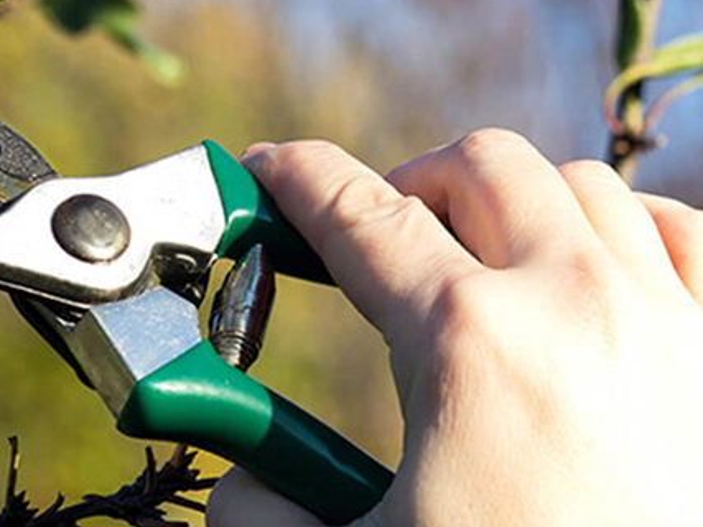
Depth to the blade pivot bolt, please. Reply in plain English.
Answer:
The blade pivot bolt has a depth from the camera of 43.1 centimeters.
Depth to the pruning shears, please. Reply in plain English.
Answer:
The pruning shears has a depth from the camera of 42.7 centimeters.
Depth to the green handle grip at pixel (254, 433), please. Reply in plain English.
Answer:
The green handle grip at pixel (254, 433) has a depth from the camera of 40.7 centimeters.
